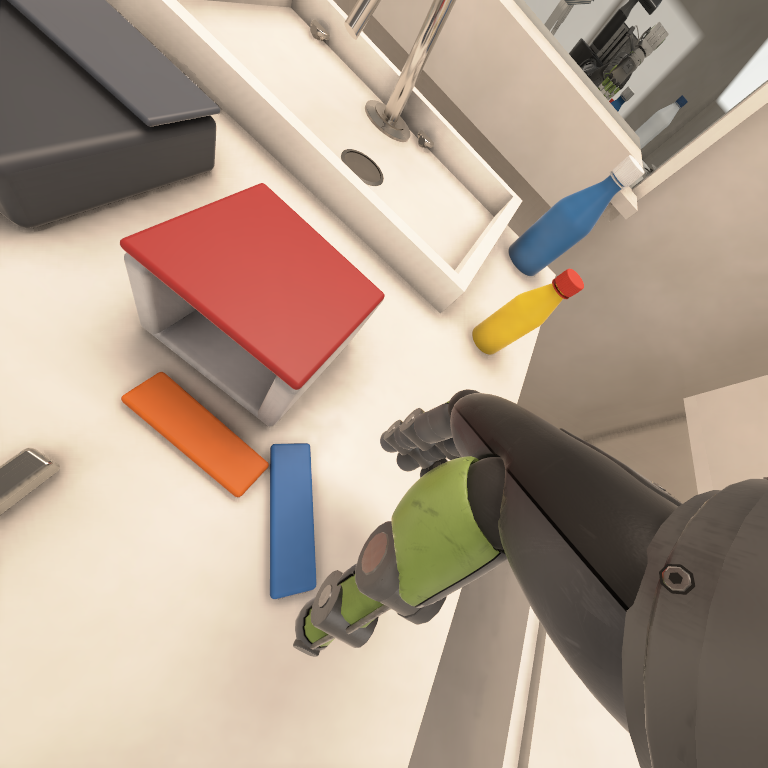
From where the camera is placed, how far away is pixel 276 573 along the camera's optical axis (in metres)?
0.204

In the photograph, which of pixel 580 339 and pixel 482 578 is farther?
pixel 580 339

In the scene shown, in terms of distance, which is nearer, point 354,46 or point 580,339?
point 354,46

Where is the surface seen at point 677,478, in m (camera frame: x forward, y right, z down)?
(1.078, 1.006, 0.324)

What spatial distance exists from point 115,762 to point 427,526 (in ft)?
0.688

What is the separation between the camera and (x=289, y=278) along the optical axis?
0.668 ft

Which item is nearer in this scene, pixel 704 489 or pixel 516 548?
pixel 516 548

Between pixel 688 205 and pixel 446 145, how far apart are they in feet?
2.450

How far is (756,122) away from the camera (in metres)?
0.694

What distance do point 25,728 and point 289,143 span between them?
0.470 m

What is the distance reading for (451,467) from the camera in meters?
0.091

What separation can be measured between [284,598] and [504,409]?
7.78 inches

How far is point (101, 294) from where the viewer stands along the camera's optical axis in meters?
0.224

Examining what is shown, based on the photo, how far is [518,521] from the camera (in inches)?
2.71

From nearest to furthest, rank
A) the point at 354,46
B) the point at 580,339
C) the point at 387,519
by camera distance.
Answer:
the point at 387,519
the point at 354,46
the point at 580,339

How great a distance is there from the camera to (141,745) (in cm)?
15.6

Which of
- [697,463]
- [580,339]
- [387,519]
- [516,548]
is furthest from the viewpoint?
[580,339]

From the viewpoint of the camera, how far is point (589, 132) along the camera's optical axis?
0.655 meters

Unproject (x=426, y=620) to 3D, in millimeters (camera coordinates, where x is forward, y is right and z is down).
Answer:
(95, 13, 72)

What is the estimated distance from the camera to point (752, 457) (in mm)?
550

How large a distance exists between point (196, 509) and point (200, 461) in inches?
1.19

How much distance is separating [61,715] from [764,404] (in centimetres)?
98.0

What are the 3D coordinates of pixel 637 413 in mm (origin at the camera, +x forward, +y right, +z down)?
(1294, 1042, 121)
